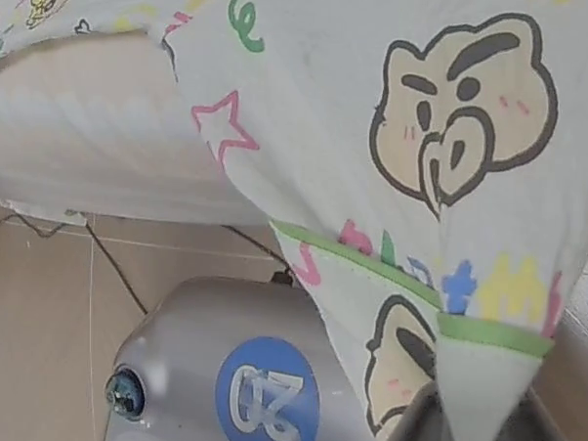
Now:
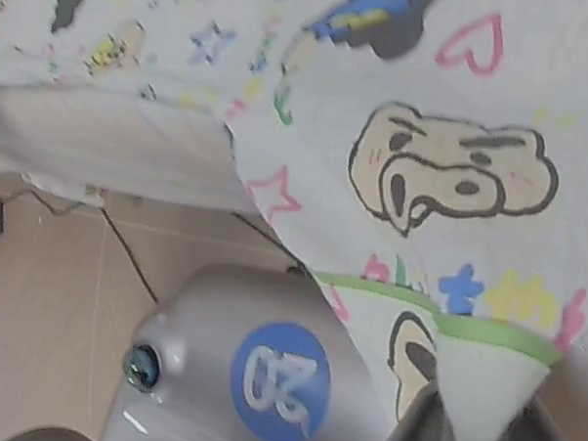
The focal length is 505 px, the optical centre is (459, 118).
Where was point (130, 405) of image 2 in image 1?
[118, 434]
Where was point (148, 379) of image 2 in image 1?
[134, 406]
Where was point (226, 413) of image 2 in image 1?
[214, 436]
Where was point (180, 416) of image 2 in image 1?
out of view
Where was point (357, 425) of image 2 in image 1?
out of view
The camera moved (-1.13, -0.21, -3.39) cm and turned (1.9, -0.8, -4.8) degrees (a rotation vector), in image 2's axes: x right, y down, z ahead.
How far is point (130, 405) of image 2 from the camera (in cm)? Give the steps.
In image 1: (118, 434)
Lens distortion: too large to triangulate
Depth ≈ 37.7 cm
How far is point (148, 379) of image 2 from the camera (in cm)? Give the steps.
In image 1: (134, 406)
Lens distortion: too large to triangulate
Depth ≈ 37.2 cm
